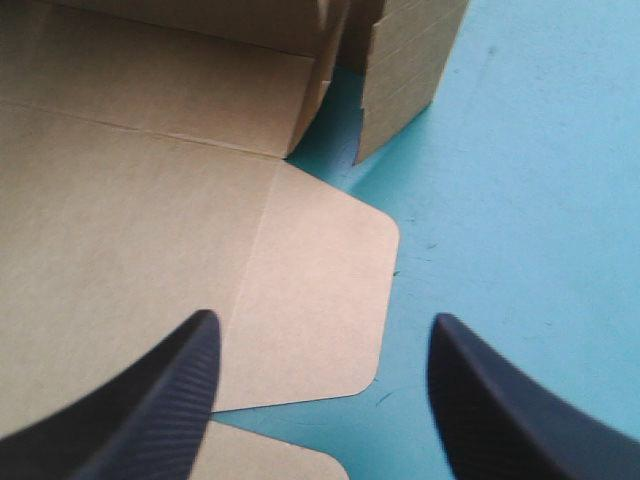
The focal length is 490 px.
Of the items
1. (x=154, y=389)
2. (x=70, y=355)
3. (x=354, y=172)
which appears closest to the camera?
(x=154, y=389)

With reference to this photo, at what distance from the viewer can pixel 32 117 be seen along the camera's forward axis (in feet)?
1.246

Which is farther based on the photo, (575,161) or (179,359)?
(575,161)

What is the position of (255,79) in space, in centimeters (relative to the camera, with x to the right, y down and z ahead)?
(-5.1, -11.0, 39.8)

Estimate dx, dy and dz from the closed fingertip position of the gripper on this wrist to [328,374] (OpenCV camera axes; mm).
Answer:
(5, 66, 184)

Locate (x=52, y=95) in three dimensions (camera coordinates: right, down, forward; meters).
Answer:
(-0.207, -0.095, 0.389)

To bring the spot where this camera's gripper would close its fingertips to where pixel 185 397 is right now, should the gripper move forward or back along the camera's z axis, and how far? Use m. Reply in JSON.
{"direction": "back", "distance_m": 0.026}

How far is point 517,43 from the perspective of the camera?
416mm

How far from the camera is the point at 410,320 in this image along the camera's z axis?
0.321m

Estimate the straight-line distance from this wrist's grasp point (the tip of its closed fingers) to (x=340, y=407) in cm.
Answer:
19.6

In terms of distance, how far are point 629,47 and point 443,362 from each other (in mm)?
422

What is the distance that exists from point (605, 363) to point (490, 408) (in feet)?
0.917

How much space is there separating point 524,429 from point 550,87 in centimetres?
38.4

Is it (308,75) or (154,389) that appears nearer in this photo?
(154,389)

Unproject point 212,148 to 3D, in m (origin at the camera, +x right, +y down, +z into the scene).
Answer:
(-0.080, -0.051, 0.372)

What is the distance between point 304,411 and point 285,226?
0.398 feet

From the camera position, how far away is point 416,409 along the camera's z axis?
0.983 feet

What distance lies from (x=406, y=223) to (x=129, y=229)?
0.193 metres

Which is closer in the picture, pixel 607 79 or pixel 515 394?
pixel 515 394

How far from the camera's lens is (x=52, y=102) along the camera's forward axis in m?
0.386

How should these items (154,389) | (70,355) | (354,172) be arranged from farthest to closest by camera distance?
1. (354,172)
2. (70,355)
3. (154,389)

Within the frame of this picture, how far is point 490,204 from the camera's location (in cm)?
35.5

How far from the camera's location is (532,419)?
0.248 feet

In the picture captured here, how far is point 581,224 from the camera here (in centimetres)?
35.0

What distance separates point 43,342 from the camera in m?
0.312

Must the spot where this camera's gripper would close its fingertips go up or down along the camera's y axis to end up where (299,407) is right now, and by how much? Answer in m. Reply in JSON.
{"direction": "down", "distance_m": 0.083}

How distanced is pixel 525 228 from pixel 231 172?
21.4 cm
